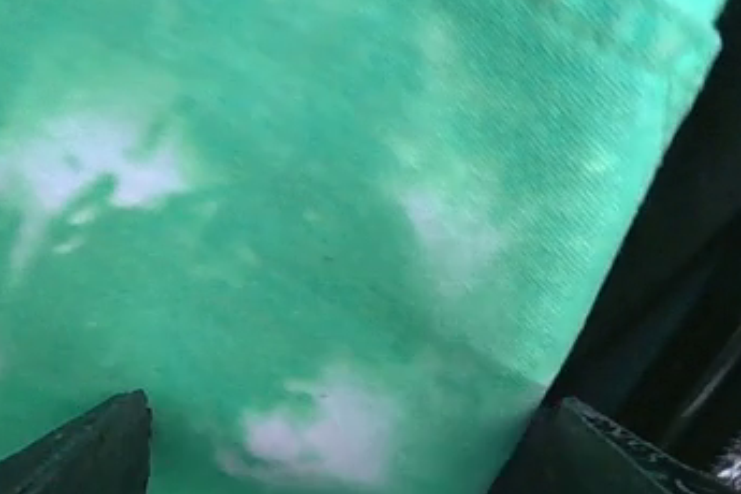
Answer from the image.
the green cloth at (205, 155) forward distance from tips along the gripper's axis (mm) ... 20
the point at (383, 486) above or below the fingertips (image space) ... below
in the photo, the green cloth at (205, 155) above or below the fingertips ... above
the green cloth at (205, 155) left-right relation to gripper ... left
